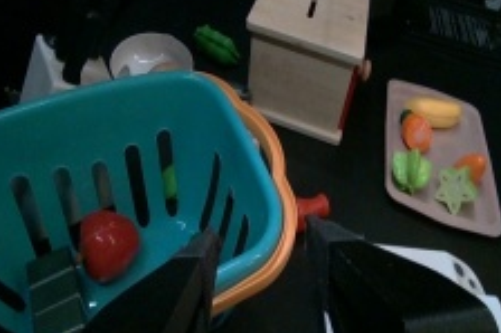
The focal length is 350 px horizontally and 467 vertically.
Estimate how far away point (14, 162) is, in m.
0.27
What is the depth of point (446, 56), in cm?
60.5
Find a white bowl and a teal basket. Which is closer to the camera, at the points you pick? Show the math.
White bowl: at (139, 54), depth ≈ 49.4 cm
Teal basket: at (173, 153), depth ≈ 33.5 cm
Comparison: 33.5 < 49.4
Answer: teal basket
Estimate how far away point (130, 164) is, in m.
0.32
